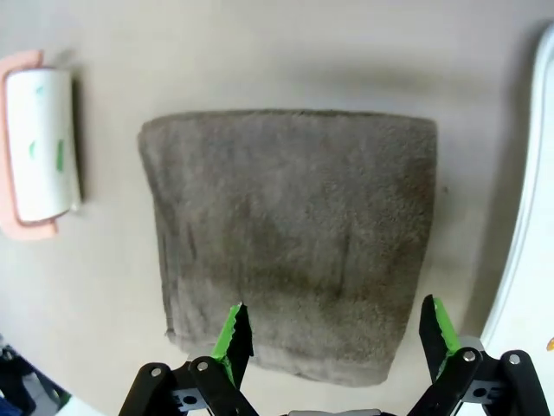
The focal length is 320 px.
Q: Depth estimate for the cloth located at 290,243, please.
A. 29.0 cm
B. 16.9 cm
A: B
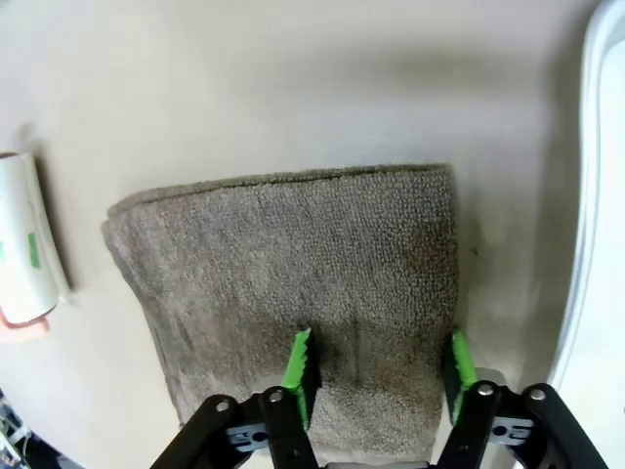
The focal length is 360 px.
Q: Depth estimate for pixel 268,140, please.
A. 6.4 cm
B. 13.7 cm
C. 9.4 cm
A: B
